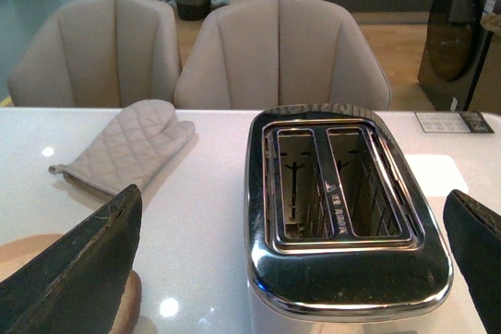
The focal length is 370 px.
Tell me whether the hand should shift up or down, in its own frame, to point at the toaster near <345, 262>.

It's down.

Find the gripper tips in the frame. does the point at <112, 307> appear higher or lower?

The point at <112, 307> is lower in the frame.

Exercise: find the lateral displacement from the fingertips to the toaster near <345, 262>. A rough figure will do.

Estimate: 0.05 meters right.

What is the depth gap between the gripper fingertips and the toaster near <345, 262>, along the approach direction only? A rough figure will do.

The toaster near <345, 262>: 0.10 meters.

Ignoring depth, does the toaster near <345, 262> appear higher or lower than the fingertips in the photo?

The toaster near <345, 262> is lower in the photo.

